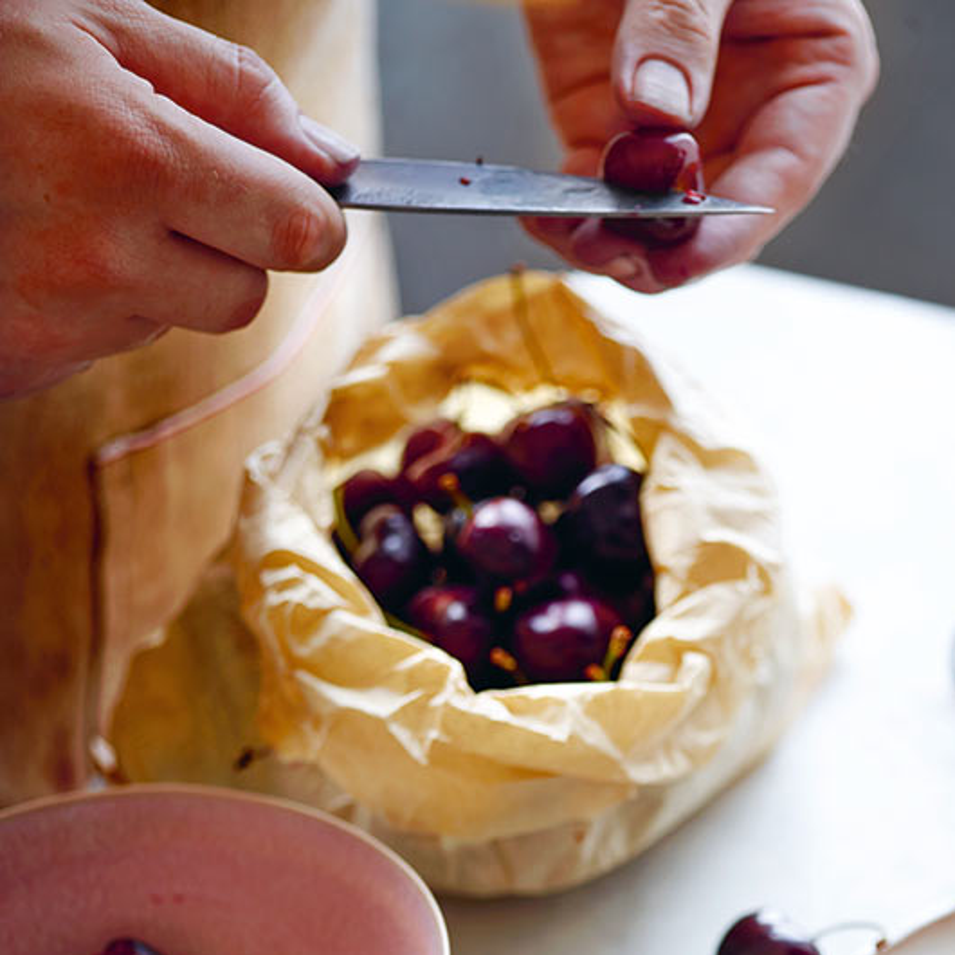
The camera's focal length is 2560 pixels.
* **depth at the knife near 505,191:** 555 mm
